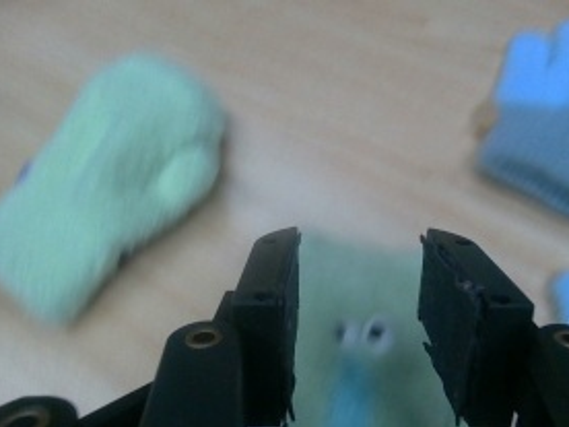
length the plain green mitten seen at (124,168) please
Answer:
About 107mm.
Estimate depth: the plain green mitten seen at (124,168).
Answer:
About 170mm.
